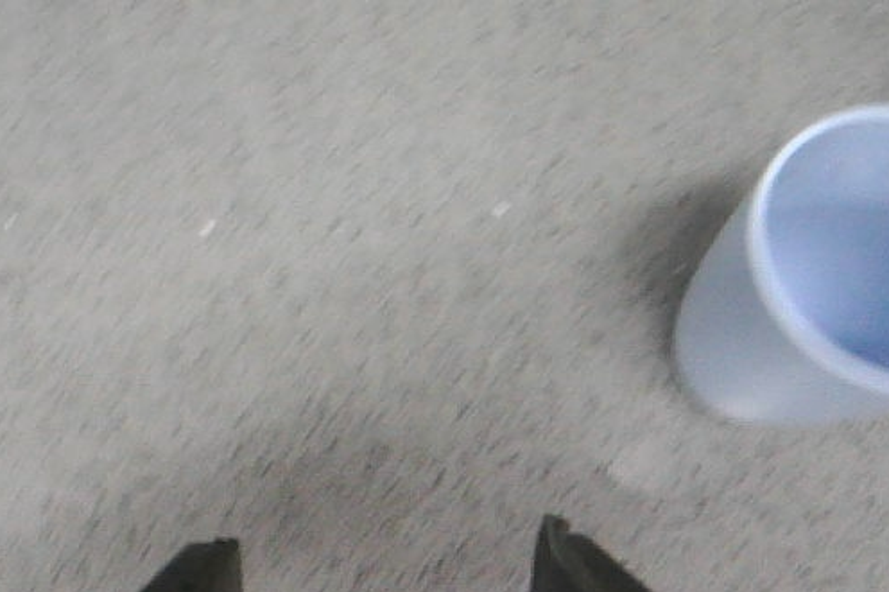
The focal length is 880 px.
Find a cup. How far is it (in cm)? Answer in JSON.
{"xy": [793, 354], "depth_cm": 22.0}
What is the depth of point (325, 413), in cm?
31.9
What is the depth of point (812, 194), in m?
0.26
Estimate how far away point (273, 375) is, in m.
0.32
